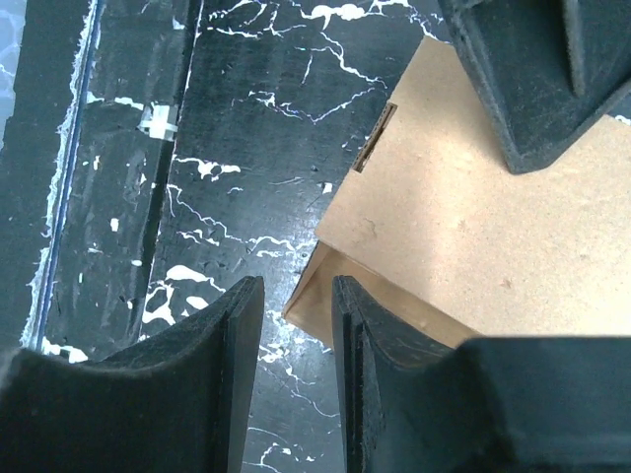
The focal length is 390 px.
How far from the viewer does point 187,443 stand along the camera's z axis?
0.07 metres

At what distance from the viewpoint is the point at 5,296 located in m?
0.26

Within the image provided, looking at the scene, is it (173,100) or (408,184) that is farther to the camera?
(173,100)

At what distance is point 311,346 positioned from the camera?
0.693ft

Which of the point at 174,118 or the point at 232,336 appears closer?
the point at 232,336

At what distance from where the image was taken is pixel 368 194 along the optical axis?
15.3 cm

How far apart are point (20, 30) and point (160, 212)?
162 millimetres

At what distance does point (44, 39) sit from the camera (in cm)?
25.1

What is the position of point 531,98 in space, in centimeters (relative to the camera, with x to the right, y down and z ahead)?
(6.5, -4.3, 11.5)

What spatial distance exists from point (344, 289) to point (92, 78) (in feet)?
0.75

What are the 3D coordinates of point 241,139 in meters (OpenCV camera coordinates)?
(-0.043, -0.058, 0.222)

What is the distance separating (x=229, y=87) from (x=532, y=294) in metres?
0.19

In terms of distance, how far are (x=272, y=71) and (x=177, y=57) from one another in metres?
0.06

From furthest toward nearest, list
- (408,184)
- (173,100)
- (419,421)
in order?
(173,100)
(408,184)
(419,421)

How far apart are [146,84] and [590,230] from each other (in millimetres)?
246

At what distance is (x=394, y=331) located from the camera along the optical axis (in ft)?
0.29

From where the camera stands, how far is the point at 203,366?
7.8 centimetres

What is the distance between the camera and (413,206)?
14.9cm

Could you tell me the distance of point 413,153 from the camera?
14.9cm

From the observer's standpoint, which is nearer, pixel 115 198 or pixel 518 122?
pixel 518 122

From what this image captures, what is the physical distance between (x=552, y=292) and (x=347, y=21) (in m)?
0.17

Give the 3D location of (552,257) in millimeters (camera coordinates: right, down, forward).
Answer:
(85, 6, 139)

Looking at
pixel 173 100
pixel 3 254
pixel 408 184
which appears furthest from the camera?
pixel 3 254
